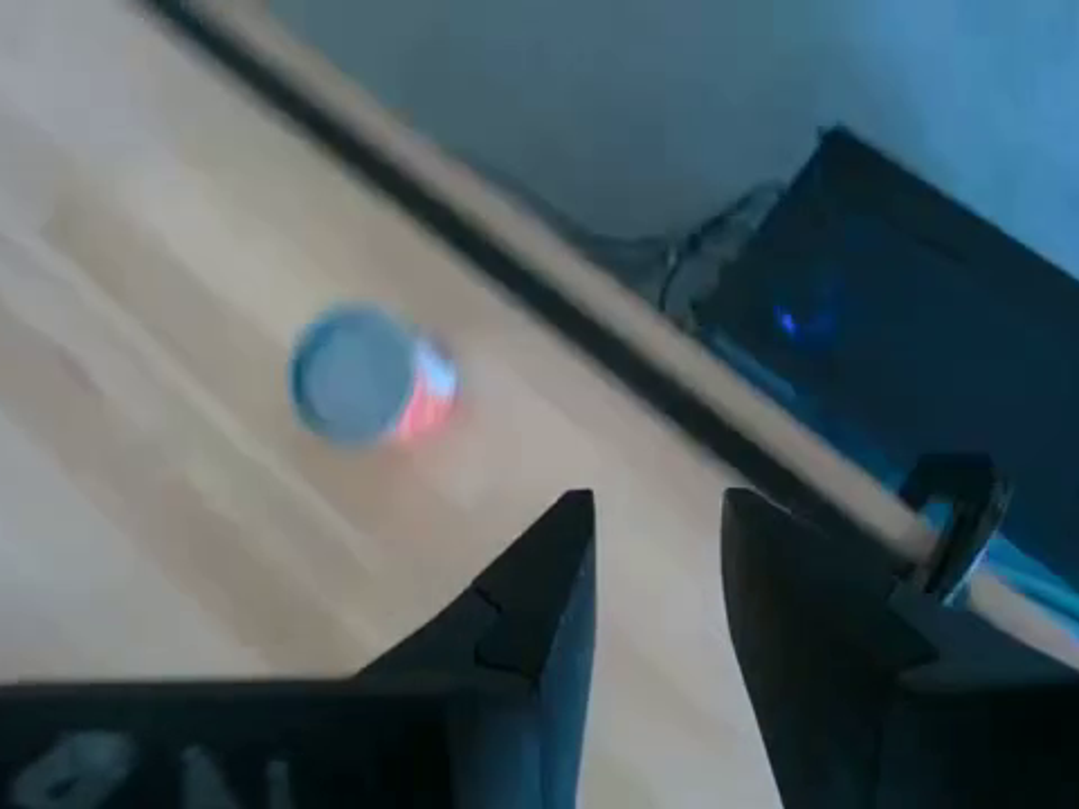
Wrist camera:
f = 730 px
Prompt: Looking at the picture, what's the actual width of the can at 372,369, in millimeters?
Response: 79 millimeters, roughly.

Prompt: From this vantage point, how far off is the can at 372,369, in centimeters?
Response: I'd say 33.5 centimeters.

